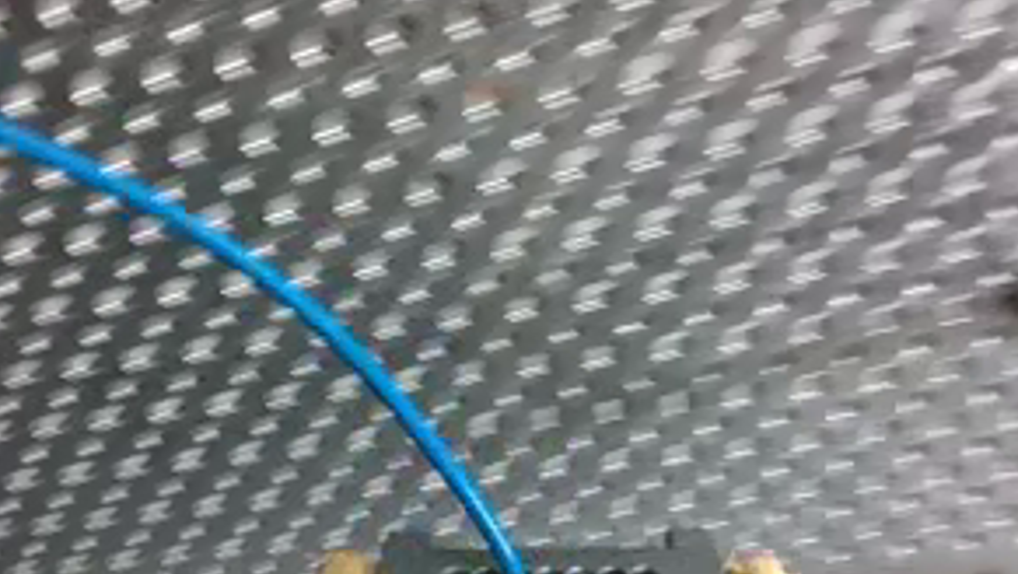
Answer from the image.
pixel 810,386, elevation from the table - 0.0 in
